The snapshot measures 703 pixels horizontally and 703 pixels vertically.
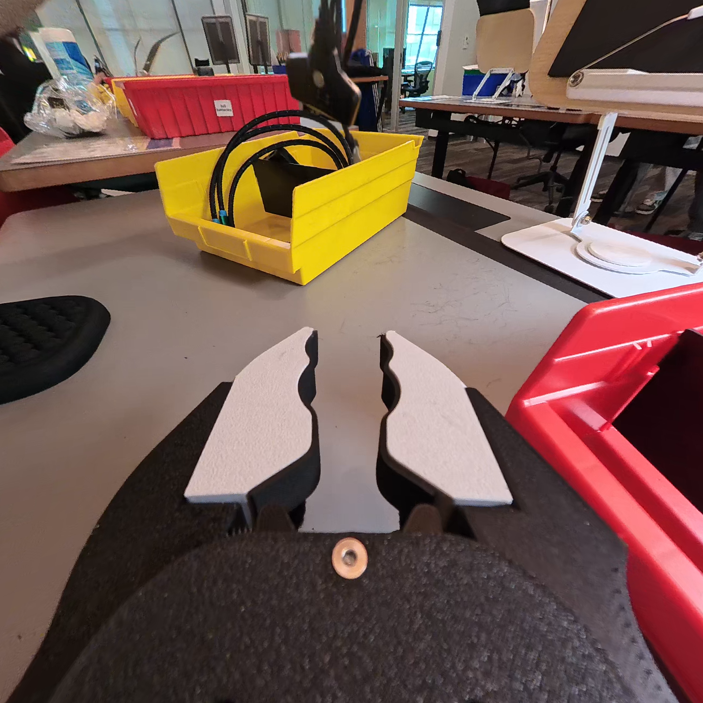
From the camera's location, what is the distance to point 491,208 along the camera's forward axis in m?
0.49

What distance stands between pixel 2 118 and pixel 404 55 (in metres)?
5.24

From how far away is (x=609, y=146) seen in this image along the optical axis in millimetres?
2911

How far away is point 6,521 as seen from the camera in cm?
16.3

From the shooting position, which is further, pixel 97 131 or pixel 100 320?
pixel 97 131

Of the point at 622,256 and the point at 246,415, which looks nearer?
the point at 246,415

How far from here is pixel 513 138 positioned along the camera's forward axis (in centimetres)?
149.7

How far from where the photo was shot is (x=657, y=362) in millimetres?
153

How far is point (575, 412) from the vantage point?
0.546 feet

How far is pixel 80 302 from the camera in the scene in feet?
0.93

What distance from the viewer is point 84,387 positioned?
23.2 cm

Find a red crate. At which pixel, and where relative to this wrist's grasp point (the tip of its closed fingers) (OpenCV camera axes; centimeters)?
(206, 102), offset (-34.5, -58.5, 55.9)

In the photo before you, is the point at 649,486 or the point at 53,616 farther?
the point at 649,486

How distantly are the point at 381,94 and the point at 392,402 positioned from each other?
13.041ft

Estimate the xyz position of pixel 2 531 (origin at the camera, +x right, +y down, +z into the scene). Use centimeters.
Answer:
(-18.8, 9.7, 15.9)

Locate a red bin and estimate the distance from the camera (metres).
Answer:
[592,398], 0.162 metres

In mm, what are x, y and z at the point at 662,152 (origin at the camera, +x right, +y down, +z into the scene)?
(1157, -742, 1098)

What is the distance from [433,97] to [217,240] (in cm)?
227.0

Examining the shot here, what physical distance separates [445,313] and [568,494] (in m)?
0.24

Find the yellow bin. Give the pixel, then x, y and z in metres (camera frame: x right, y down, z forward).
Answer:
[342, 216], at (-0.010, -0.152, 0.332)
